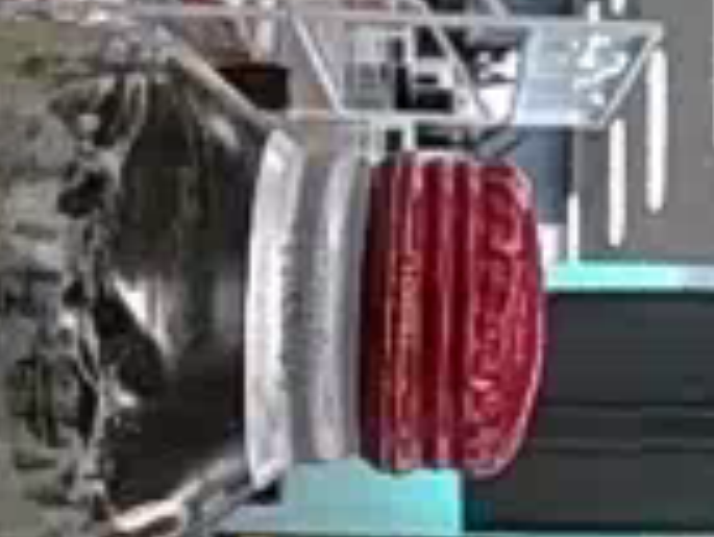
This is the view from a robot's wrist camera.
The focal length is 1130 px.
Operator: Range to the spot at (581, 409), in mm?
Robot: Estimated at 1447 millimetres.
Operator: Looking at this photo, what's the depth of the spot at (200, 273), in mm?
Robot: The camera is 126 millimetres from the spot at (200, 273).
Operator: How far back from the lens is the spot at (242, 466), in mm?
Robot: It's 137 millimetres away.
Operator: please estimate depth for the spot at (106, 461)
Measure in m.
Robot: The spot at (106, 461) sits about 0.121 metres away.
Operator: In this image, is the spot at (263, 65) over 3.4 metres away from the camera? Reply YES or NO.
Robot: NO
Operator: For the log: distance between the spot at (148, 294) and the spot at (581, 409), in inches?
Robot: I get 54.1 inches.
